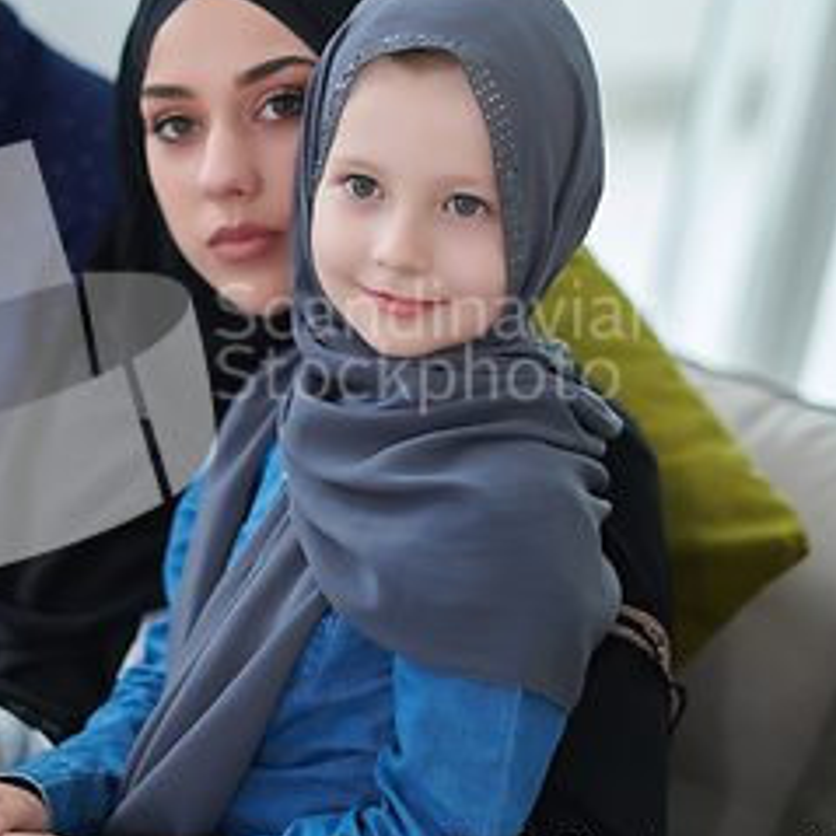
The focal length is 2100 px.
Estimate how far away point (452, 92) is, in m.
1.02
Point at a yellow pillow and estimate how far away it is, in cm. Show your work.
Pixel: (687, 452)
Edge pixels: (575, 257), (753, 596)
Size in pixels = √((753 − 575)² + (596 − 257)²) = 383 px
Actual size ≈ 22.5 cm
Depth = focal length × actual size ÷ size in pixels = 2100 × 22.5 ÷ 383 = 123.4 cm
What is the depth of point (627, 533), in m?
1.09
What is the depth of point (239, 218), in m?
1.18
